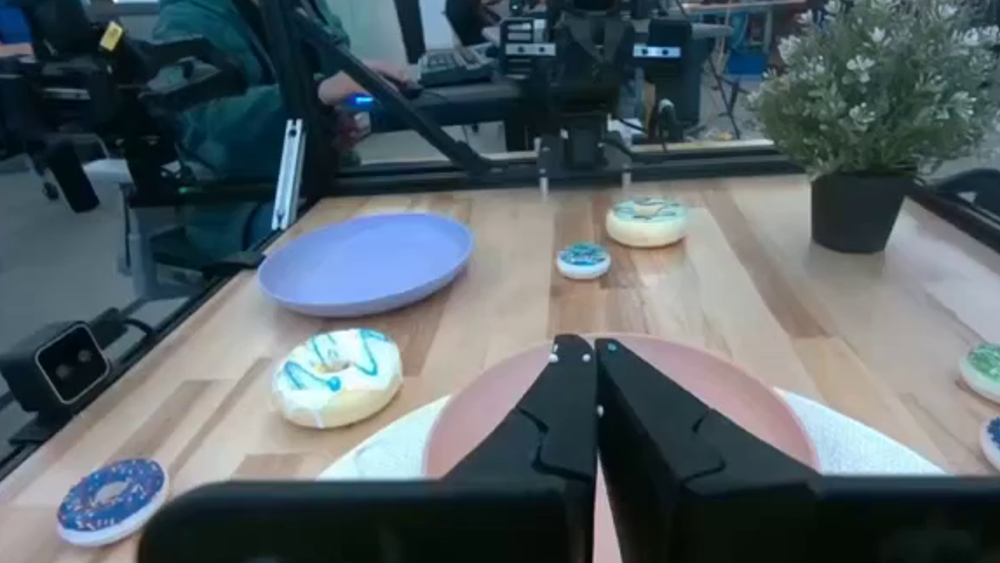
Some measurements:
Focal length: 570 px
Assess: does a 370 mm forward motion of the gripper leave the fingertips short of the pink plate @ (701, 372)? True or false? False.
Which 3D move takes the pink plate @ (701, 372) to the blue-iced donut @ (108, 504), stated as camera left/right, up/down and forward/back distances? (in mm) Positive means right and up and forward. [-321, -57, -58]
Horizontally in the photo, is the path from the pale donut @ (337, 379) to the blue-iced donut @ (108, 504) to the right or to the left? left
In the image, is the blue-iced donut @ (108, 504) up or down from the pale donut @ (337, 379)? down
In the direction the gripper is pointing, would moving 100 mm leave the fingertips short of the pale donut @ (337, 379)? True or false? True.
